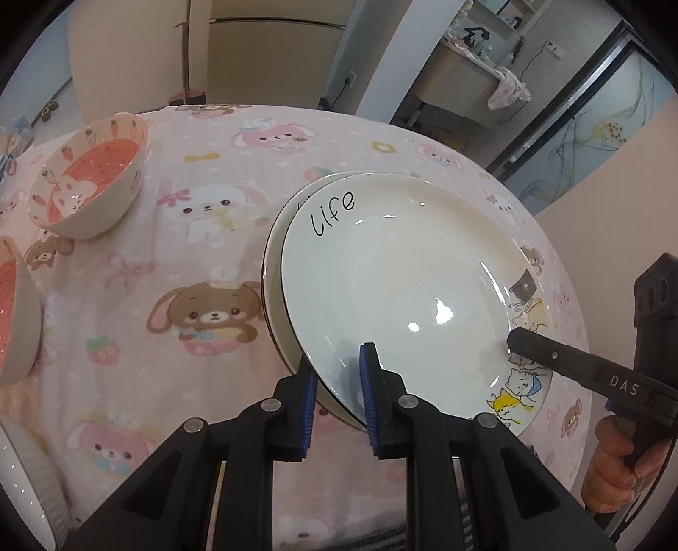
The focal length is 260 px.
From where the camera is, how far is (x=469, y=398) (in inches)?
5.58

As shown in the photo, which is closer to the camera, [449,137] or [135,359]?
[135,359]

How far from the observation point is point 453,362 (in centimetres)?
15.5

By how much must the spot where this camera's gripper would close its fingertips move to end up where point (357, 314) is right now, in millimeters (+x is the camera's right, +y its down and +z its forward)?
(11, -18, 20)

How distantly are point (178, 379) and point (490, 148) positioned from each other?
2299mm

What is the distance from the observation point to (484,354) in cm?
16.1

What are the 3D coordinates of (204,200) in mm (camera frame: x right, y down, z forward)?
(-114, -72, 191)

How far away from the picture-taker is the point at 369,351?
4.39 inches

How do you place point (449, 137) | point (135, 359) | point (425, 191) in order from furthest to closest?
point (449, 137), point (425, 191), point (135, 359)

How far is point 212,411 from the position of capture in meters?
0.138

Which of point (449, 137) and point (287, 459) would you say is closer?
point (287, 459)

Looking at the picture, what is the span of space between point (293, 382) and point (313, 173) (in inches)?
8.15

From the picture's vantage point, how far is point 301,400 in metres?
0.082

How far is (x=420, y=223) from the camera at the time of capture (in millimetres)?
200

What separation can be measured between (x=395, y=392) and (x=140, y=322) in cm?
16.8

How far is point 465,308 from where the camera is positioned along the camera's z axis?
0.178 m

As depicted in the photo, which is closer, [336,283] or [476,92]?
[336,283]

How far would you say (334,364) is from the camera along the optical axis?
115 mm

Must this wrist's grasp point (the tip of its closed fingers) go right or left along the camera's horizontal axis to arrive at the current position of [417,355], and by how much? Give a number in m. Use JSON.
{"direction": "right", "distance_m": 0.049}

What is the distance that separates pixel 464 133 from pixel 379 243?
2.335m

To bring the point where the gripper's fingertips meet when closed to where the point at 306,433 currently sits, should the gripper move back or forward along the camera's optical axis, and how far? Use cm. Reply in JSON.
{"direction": "back", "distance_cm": 6.2}

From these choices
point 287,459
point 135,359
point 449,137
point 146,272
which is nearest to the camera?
point 287,459

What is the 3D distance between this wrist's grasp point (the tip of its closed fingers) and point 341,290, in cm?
3.9

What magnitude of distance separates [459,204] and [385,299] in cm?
11.6

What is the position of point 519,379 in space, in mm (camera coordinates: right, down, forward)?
(128, 66, 143)

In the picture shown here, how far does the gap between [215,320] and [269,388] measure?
0.058 m

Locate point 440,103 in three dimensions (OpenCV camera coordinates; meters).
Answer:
(0.607, -1.083, 1.181)
